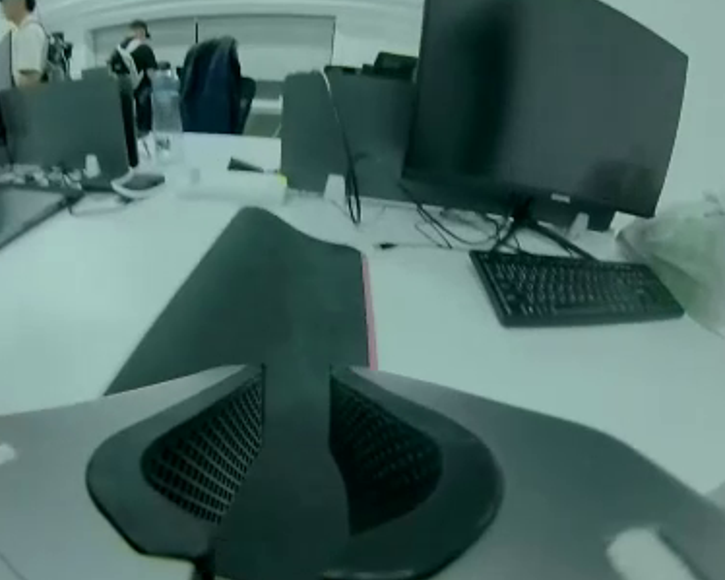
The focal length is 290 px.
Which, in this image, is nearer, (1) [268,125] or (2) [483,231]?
(2) [483,231]

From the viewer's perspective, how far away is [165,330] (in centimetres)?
25.7

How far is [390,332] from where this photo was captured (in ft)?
1.086

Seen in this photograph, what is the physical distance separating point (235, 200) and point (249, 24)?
3.533 meters

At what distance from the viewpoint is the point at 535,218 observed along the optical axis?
60.9 cm

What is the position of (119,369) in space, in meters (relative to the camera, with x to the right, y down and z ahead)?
(-0.218, 0.086, 0.216)

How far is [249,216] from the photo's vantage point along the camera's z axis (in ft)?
1.498

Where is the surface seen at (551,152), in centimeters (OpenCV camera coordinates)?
(32.8, -21.1, 43.1)

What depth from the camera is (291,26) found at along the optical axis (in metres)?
2.402

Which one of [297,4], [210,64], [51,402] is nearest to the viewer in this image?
[51,402]

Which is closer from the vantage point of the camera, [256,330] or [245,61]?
[256,330]

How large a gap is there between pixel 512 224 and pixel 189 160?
855 millimetres

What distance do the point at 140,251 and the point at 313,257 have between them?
0.257m

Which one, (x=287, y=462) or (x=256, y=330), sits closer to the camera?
(x=287, y=462)

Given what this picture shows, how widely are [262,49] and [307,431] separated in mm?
3841

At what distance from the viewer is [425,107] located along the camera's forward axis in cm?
37.7

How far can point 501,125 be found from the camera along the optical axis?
400 mm

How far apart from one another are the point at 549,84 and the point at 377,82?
11.29 inches

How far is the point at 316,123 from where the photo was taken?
1.550 feet

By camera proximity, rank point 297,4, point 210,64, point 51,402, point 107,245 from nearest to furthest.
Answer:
point 51,402 → point 107,245 → point 210,64 → point 297,4

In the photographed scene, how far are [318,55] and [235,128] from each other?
2.421 metres

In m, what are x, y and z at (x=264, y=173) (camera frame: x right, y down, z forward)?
(-0.214, -0.257, 0.586)

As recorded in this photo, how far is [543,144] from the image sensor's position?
42.2cm
